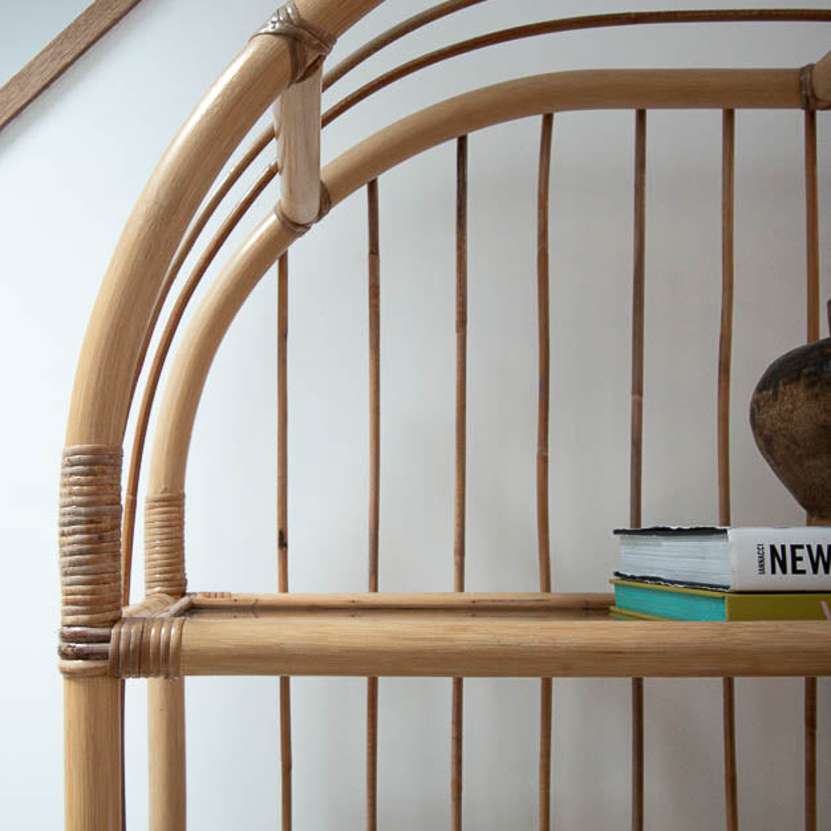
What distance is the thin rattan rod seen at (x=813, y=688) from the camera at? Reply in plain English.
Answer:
Roughly 67.8 centimetres from the viewpoint.
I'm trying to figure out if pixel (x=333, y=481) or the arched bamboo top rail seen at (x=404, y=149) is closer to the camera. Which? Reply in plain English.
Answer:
The arched bamboo top rail seen at (x=404, y=149) is the nearer one.
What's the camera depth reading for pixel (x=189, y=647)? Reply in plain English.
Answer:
Depth: 43.2 centimetres.
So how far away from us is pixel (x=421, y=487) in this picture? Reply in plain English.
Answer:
Looks like 82.2 centimetres.
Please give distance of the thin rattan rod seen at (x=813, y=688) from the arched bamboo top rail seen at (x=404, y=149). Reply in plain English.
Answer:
About 48.0 centimetres, straight-line.
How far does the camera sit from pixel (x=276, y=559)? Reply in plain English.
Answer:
81.4 centimetres from the camera.
